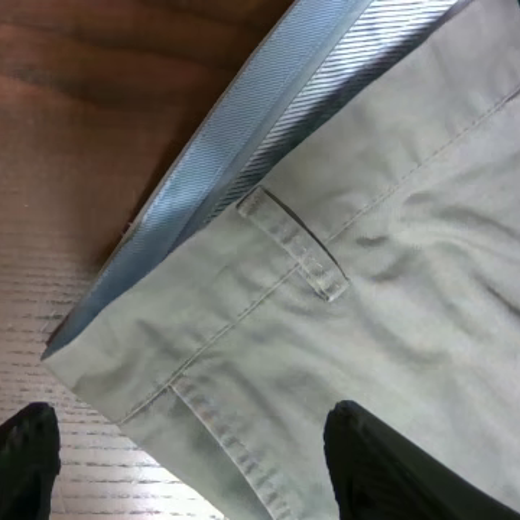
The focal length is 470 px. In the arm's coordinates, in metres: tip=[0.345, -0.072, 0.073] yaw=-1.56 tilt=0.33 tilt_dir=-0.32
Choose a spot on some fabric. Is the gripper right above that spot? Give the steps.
Fabric: at (465, 189)
Spot straight below the gripper: (168, 324)
Error right in the picture ~ 0.112 m
Error up in the picture ~ 0.050 m
Picture right, in the arm's axes = (cos(yaw), sin(yaw)) = (cos(-1.56), sin(-1.56)) = (0.011, -1.000)
Picture up, in the arm's axes = (-sin(yaw), cos(yaw)) = (1.000, 0.011)
Move = error right * picture right + error up * picture up = 0.112 * (0.011, -1.000) + 0.050 * (1.000, 0.011) = (0.051, -0.111) m
Target = tip + move = (0.345, -0.072) + (0.051, -0.111) = (0.396, -0.183) m
Length of the move = sqrt(0.051**2 + (-0.111)**2) = 0.122 m
Lined up (within 0.02 m)? 0.122 >= 0.02, so no
